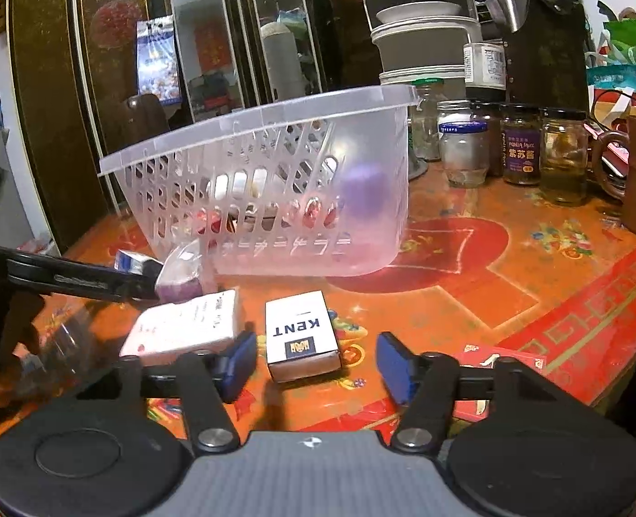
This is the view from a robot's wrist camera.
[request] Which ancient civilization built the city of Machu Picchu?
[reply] The Inca
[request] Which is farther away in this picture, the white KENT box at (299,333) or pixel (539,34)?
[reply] pixel (539,34)
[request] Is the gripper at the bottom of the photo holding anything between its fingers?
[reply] No, its blue-tipped fingers are open and not gripping anything.
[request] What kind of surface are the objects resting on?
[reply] A table with a patterned orange and red covering
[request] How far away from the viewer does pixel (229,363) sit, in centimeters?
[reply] 9.5 centimeters
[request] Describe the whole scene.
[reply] A cluttered table with a colorful orange and red covering holds a translucent plastic basket, several small boxes and a group of glass jars. A black gripper with blue-tipped fingers reaches in from the bottom, and another dark gripper-like tool is visible at the left. Dark cabinet panels and stacked containers stand in the background.
